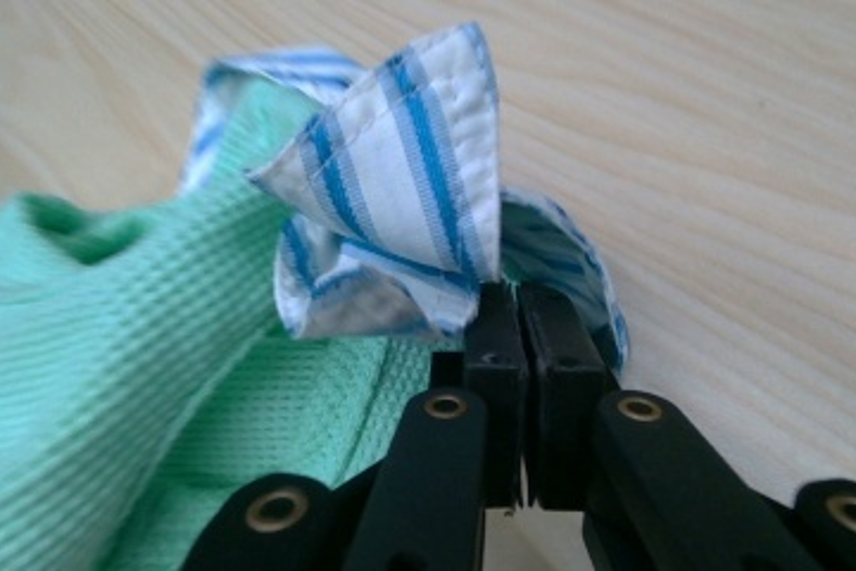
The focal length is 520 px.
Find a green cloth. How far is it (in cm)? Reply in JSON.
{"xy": [143, 396], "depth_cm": 9.1}
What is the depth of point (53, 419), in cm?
8.6
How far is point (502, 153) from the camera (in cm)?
15.4
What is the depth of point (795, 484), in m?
0.106
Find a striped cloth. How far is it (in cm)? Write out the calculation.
Pixel: (407, 229)
Edge pixels: (397, 334), (426, 36)
Size in the image = sqrt((426 - 397)^2 + (334 - 36)^2) = 299 px
True size: about 4.7 cm
Distance = focal length * true size / size in the image = 520 * 4.7 / 299 = 8.2 cm
